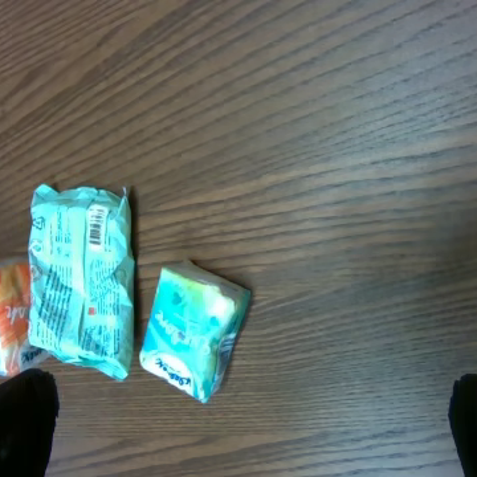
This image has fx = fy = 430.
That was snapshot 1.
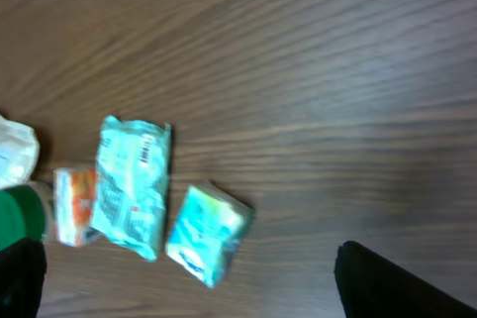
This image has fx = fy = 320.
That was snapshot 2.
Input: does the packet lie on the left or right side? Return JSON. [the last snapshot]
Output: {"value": "left"}
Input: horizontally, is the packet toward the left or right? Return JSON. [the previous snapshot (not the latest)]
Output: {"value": "left"}
